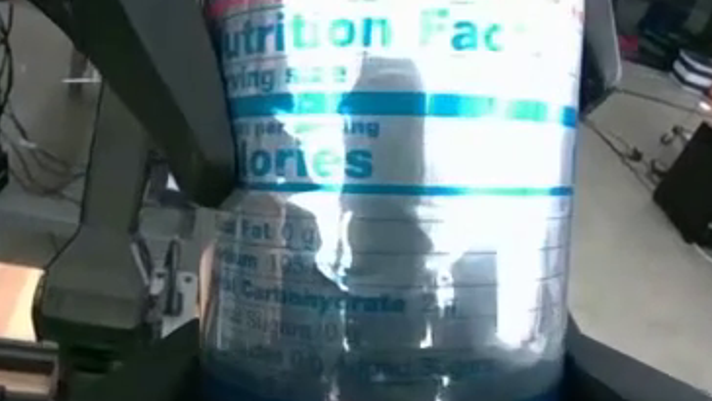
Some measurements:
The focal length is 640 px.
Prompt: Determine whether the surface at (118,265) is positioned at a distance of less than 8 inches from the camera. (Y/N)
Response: N

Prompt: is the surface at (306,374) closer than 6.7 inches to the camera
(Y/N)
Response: Y

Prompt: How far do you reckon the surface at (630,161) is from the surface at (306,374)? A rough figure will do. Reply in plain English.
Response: Around 157 inches.

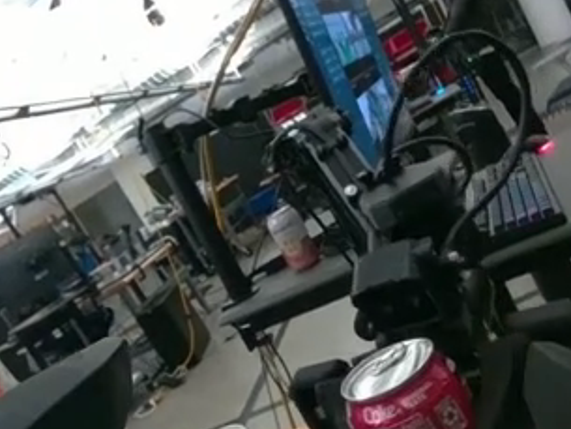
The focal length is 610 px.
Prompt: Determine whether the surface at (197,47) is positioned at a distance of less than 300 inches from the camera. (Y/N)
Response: Y

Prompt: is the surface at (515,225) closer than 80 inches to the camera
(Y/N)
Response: Y

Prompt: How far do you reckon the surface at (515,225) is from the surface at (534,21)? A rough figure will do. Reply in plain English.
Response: Around 166 inches.

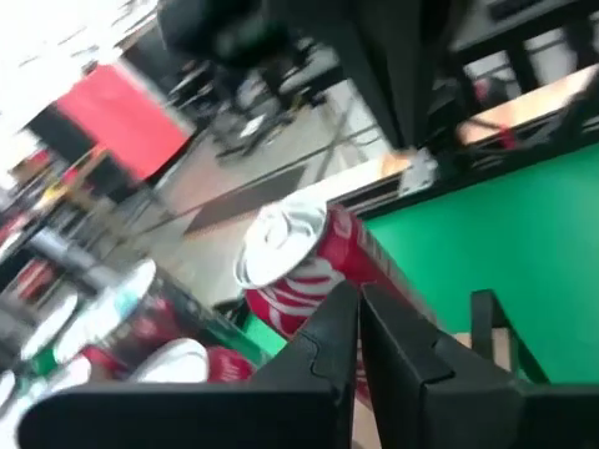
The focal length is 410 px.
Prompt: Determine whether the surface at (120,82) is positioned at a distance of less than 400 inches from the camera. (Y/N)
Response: Y

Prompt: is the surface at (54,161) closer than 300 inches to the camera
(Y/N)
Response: Y

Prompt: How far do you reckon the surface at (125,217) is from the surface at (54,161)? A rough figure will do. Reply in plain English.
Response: Around 38 inches.

